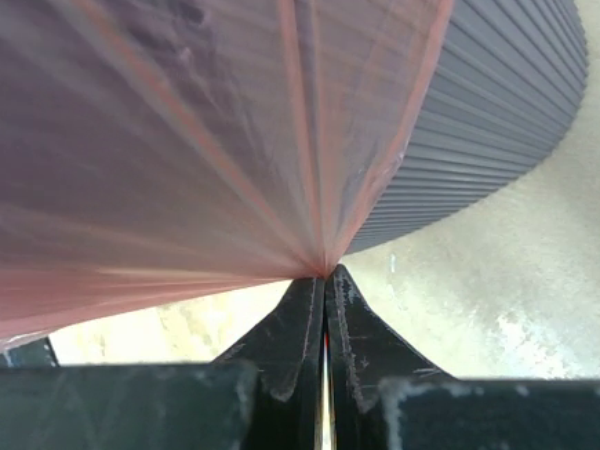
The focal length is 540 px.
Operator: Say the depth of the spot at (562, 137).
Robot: 222 millimeters
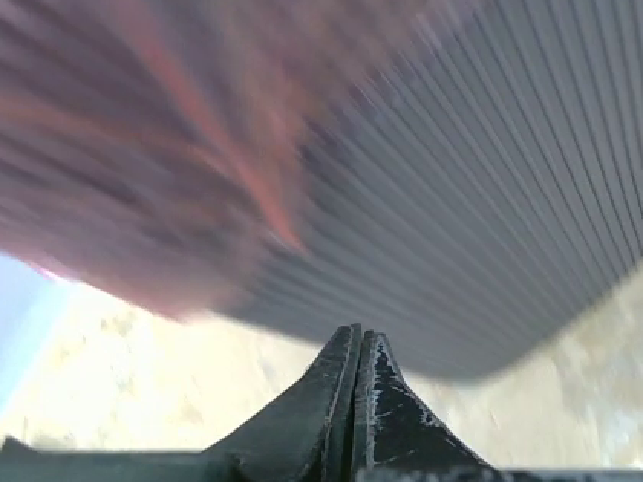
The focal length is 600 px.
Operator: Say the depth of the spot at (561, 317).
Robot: 264 millimeters
